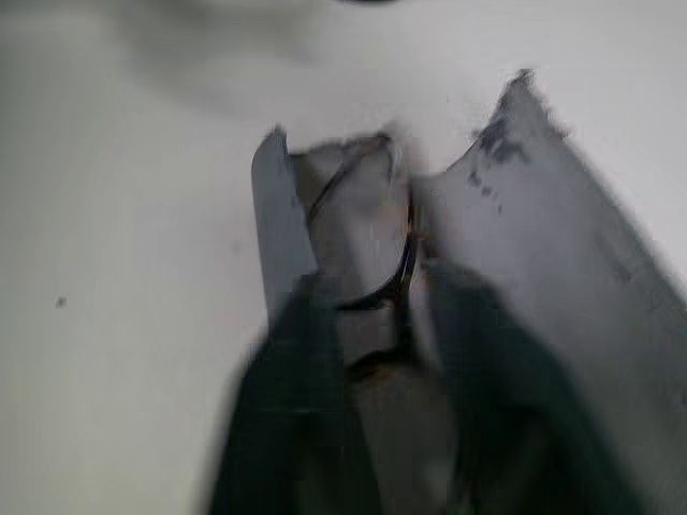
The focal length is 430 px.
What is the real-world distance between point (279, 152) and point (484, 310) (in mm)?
85

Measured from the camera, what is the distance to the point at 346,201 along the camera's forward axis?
6.72 inches

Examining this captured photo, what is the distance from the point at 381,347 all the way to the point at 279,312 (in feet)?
0.190

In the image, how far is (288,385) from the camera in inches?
2.53

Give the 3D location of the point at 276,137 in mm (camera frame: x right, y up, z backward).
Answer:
(-21, 39, -141)

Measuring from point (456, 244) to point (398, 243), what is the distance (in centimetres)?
2.1

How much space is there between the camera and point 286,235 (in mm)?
124

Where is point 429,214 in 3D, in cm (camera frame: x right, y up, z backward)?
(3.5, 1.7, -16.8)

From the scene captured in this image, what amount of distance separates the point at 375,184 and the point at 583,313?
0.093 meters

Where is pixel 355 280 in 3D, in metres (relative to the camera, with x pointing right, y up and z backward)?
(0.005, -0.008, -0.148)

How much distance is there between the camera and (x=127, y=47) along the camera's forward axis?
0.241m

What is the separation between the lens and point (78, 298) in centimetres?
14.9

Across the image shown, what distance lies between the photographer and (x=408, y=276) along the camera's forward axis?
149 mm

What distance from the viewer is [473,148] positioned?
0.569 ft

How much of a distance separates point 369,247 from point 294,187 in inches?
1.64

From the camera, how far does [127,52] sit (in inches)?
9.39

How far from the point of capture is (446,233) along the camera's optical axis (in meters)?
0.161
